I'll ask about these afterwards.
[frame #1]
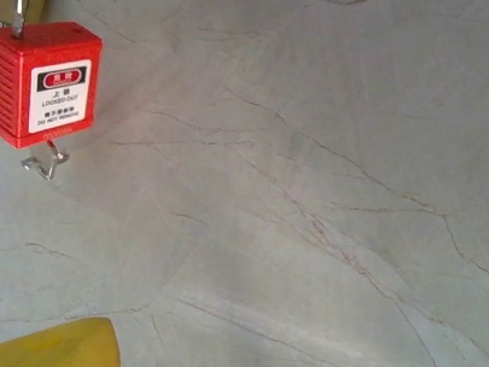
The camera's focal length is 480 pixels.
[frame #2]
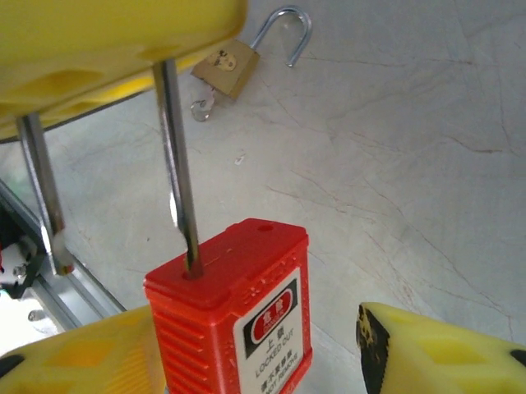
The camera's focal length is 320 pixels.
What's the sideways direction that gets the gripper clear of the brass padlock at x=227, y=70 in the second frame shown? right
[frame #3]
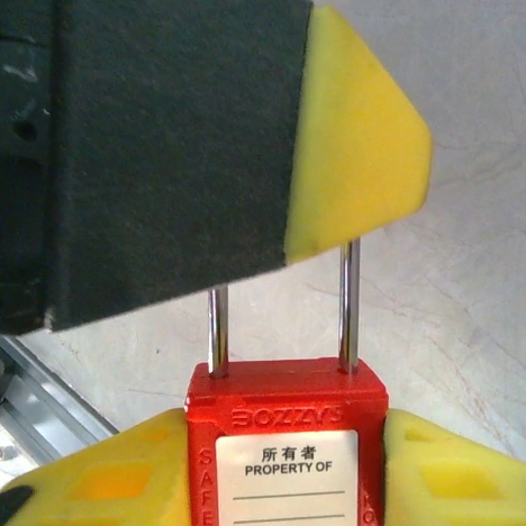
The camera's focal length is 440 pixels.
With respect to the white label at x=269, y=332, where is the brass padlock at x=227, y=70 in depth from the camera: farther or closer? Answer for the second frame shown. farther
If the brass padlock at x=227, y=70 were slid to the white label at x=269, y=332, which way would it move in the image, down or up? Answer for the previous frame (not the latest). down
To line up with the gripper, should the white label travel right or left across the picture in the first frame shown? right
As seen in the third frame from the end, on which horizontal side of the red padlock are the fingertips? right
